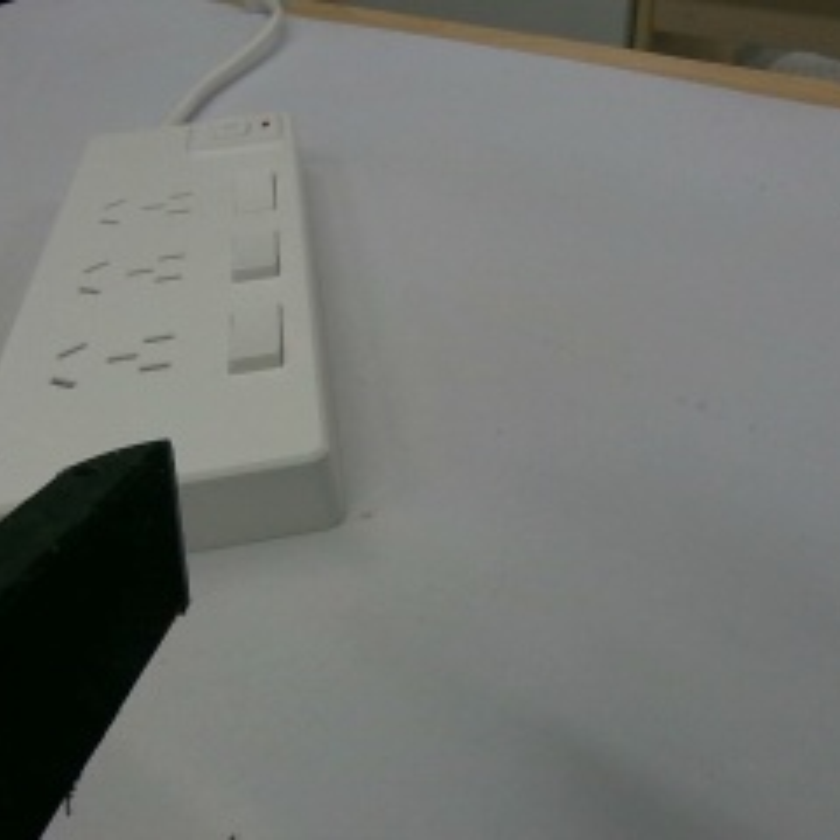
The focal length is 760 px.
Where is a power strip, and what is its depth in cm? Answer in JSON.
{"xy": [162, 344], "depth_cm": 20.4}
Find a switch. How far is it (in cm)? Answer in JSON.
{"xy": [257, 330], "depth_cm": 20.6}
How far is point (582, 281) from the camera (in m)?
0.261
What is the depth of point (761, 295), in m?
0.251
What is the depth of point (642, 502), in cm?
18.7
